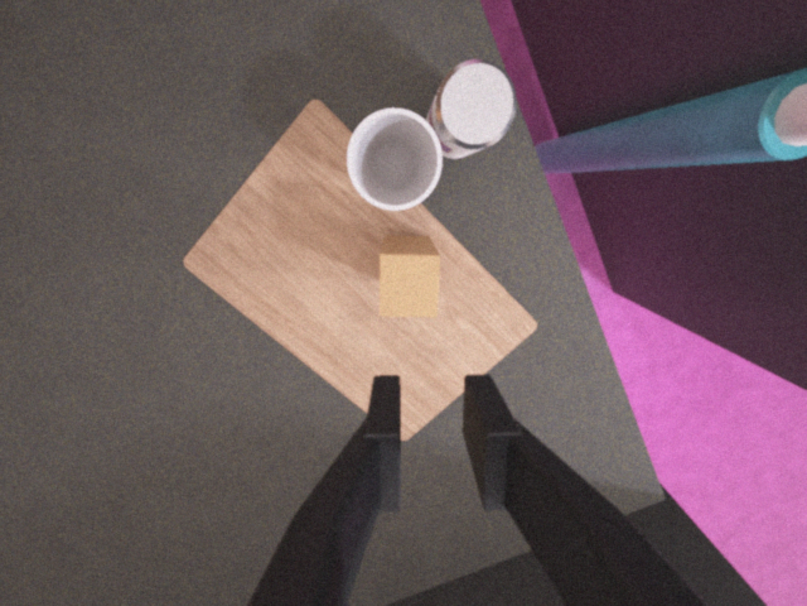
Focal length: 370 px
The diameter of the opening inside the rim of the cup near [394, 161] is 74mm.
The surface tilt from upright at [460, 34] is 90 deg.
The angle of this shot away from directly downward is 18 deg.
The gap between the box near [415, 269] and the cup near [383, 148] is 38mm.
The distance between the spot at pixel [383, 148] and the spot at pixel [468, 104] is 136mm.
